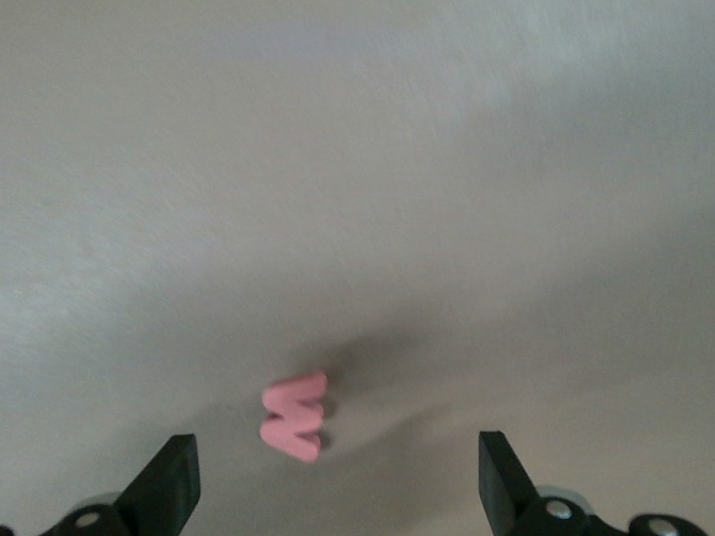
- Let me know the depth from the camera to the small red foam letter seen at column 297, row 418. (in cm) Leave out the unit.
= 18.8
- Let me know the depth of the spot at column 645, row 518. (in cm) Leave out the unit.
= 9.8
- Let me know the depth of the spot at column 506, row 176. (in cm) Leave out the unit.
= 17.7
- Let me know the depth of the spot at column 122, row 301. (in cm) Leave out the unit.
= 19.3
